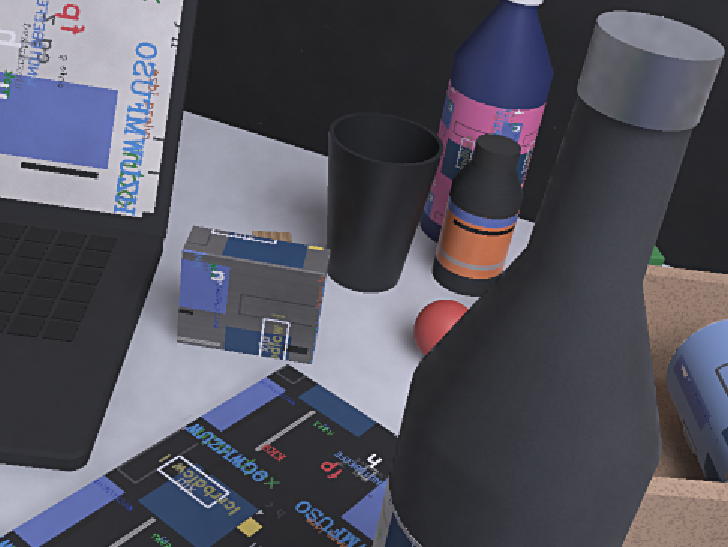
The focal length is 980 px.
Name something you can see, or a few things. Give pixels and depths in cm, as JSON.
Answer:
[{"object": "bottle", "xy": [480, 218], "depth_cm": 64.4}, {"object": "box", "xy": [250, 294], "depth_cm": 56.3}]

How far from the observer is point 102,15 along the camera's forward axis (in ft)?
2.166

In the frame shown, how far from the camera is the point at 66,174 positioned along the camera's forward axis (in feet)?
2.152

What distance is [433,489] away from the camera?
0.273 metres

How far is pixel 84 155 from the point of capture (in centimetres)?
65.7

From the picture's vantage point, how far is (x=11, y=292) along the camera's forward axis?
0.583m

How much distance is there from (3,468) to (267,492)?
0.426 feet

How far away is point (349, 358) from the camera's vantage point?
59.9 centimetres

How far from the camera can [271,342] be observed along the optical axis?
1.905 ft

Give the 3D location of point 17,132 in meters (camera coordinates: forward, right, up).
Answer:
(0.654, -0.226, 0.092)

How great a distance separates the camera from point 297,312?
22.35 inches

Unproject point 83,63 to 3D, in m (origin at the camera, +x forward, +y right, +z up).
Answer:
(0.659, -0.184, 0.137)
